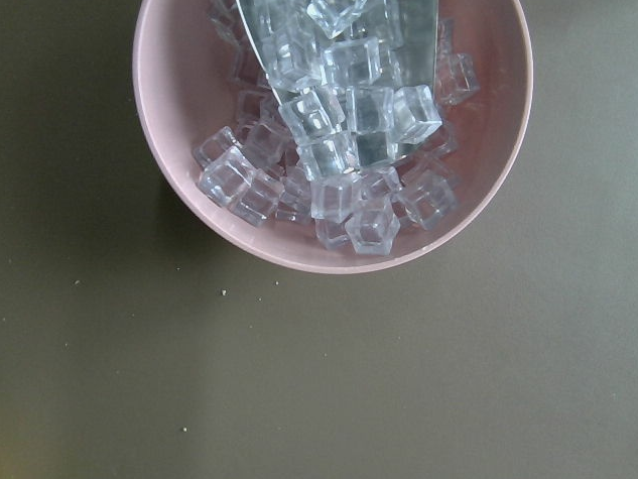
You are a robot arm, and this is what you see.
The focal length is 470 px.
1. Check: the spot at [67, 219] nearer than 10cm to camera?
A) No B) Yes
A
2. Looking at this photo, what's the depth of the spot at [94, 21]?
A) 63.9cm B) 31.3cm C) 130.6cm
B
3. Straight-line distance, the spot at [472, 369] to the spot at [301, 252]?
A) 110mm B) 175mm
B
